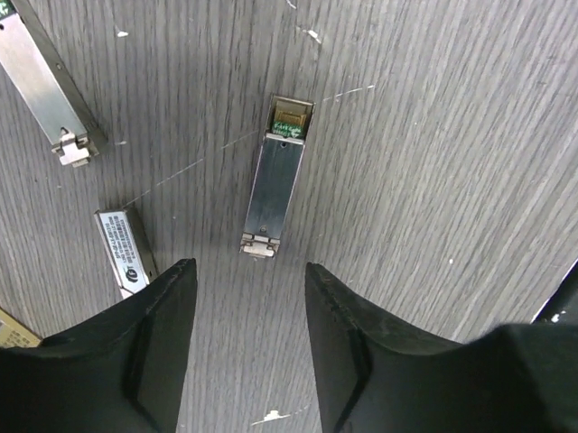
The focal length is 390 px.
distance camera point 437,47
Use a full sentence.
The estimated depth of point 437,47 from the camera is 116 mm.
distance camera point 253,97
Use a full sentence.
The estimated depth of point 253,97 from the camera is 122 mm.
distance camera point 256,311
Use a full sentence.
The estimated depth of point 256,311 from the camera is 171 mm.
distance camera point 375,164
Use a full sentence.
The estimated depth of point 375,164 from the camera is 135 mm.
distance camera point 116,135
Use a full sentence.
The estimated depth of point 116,135 from the camera is 127 mm.
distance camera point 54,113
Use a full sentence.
The estimated depth of point 54,113 from the camera is 114 mm.
